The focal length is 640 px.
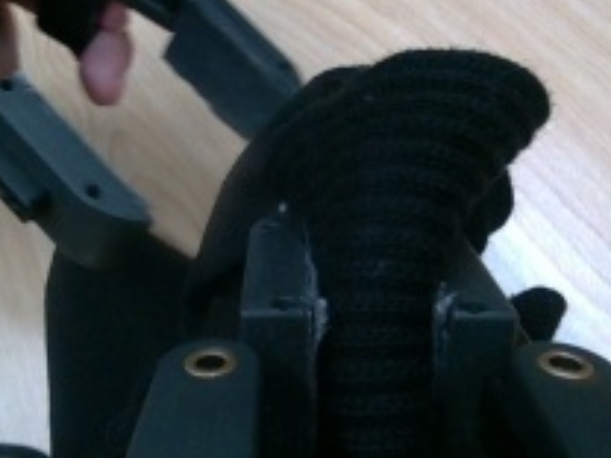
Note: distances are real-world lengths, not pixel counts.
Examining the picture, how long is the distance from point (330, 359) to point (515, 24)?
0.237 metres

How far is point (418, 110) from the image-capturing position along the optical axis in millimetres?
91

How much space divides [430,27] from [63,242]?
0.696 ft

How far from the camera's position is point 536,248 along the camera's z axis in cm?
21.5

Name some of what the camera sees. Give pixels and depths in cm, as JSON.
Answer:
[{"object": "bunched black knitted sock", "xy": [406, 151], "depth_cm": 9.0}]

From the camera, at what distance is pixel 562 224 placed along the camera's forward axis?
0.219 m

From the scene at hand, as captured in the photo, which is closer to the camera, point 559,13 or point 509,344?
point 509,344

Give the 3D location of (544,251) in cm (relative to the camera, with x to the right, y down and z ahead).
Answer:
(7.9, 0.7, 21.4)

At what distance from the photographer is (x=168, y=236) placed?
0.778 feet

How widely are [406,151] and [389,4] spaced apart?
0.746 feet

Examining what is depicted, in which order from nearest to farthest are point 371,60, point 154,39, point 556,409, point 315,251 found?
1. point 556,409
2. point 315,251
3. point 371,60
4. point 154,39

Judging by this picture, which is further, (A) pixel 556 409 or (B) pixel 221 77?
(B) pixel 221 77

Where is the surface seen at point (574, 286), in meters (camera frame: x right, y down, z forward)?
(0.086, 0.018, 0.206)

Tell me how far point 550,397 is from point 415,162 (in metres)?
0.037

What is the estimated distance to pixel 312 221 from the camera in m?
0.096

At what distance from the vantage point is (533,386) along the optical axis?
0.069 metres

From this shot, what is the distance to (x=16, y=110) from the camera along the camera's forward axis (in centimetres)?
12.3

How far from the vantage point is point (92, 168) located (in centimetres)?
12.2
